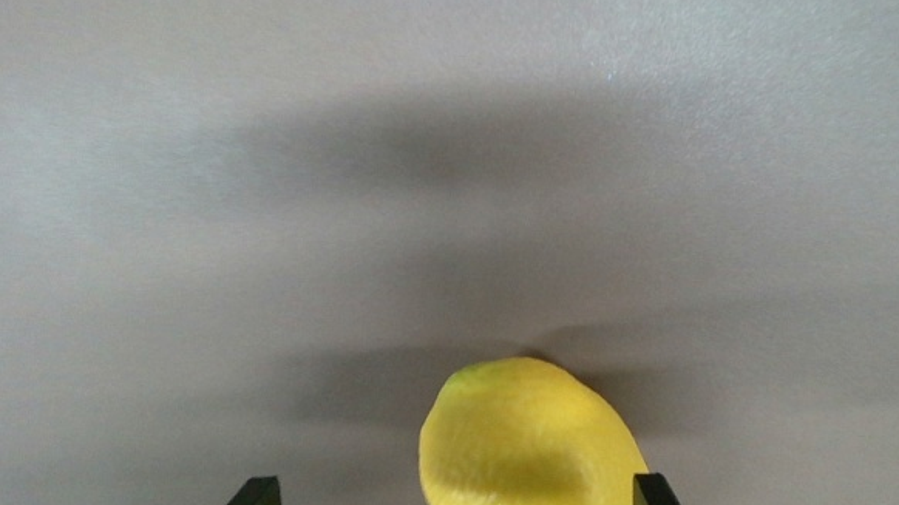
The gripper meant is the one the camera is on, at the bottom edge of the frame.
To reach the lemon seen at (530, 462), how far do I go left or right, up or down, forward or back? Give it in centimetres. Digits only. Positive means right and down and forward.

2.0, -0.3, 0.7

